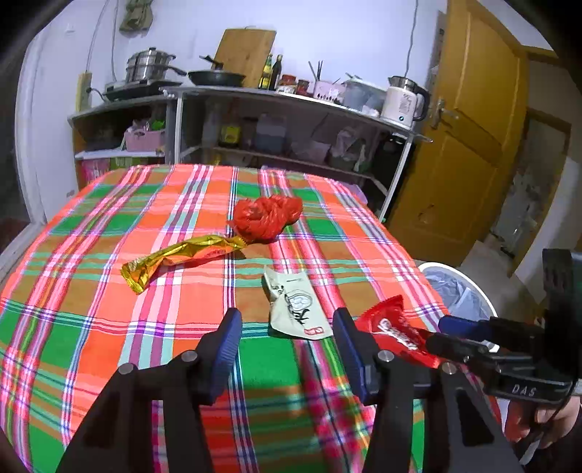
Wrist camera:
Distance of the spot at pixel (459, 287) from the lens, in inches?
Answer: ~16.0 inches.
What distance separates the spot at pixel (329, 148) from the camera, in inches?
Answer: ~43.6 inches.
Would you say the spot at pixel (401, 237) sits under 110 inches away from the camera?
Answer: Yep.
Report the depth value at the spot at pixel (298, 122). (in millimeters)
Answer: ~1108 millimeters.
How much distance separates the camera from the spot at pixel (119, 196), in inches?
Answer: ~11.8 inches.
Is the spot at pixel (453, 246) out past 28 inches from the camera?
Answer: Yep.
